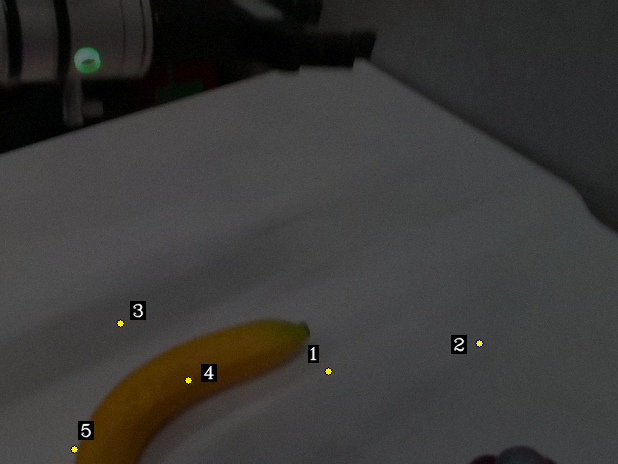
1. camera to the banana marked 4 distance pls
0.422m
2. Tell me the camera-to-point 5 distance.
0.411m
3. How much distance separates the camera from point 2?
0.470m
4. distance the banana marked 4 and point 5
0.088m
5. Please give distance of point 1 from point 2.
0.124m
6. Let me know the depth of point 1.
0.450m
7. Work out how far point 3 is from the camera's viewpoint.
0.489m
